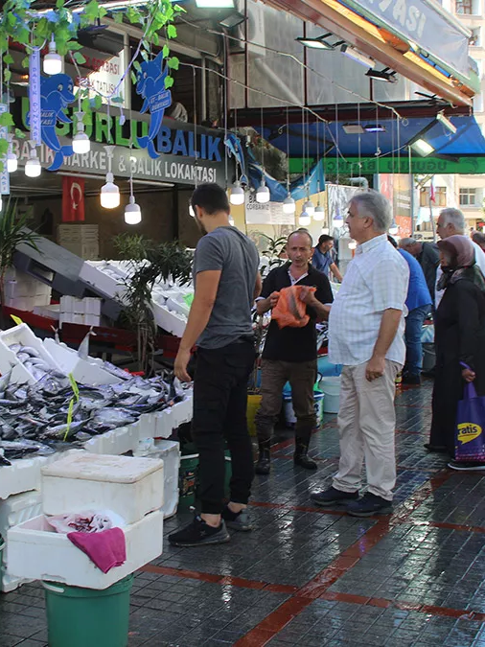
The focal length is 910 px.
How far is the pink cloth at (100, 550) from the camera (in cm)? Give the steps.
Edges: (66, 537), (125, 537)
True size ≈ 23.9 cm
Size in pixels = 125 - 66 = 59 px
Depth = focal length · true size / size in pixels = 910 · 23.9 / 59 = 368.6 cm
